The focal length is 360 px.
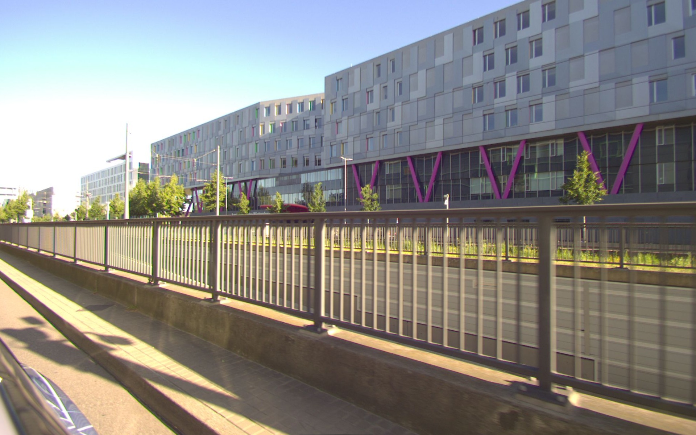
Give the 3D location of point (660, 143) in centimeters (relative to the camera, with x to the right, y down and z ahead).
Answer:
(3149, -704, 3586)

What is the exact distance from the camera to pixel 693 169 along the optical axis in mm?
34440

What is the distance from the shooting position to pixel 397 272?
38.5ft

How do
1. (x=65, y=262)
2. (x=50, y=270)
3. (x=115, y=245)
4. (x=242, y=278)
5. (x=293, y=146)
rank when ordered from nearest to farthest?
1. (x=115, y=245)
2. (x=65, y=262)
3. (x=50, y=270)
4. (x=242, y=278)
5. (x=293, y=146)

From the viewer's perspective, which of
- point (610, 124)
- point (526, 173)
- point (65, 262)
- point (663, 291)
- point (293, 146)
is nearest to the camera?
point (663, 291)

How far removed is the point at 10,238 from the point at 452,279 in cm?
1983

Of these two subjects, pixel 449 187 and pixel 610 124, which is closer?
pixel 610 124

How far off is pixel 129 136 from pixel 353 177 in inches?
1402

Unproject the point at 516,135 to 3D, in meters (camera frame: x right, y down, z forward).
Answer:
(20.78, -9.39, 43.19)

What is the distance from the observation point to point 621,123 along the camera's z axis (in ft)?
120

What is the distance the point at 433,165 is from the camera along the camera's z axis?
51945mm

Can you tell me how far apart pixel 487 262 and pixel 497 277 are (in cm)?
45

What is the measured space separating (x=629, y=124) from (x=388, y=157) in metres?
29.1

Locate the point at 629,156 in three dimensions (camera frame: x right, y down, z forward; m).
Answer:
(28.75, -5.83, 36.31)

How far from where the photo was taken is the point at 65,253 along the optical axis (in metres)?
9.34

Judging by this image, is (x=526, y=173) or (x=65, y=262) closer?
(x=65, y=262)

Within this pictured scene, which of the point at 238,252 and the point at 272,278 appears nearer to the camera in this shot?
the point at 272,278

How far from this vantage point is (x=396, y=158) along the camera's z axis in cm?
5455

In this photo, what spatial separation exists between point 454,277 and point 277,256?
312 inches

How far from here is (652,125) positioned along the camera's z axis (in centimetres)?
3624

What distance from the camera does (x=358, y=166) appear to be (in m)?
60.3

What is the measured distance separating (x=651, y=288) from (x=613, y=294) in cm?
66

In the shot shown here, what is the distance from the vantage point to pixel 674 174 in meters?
38.3
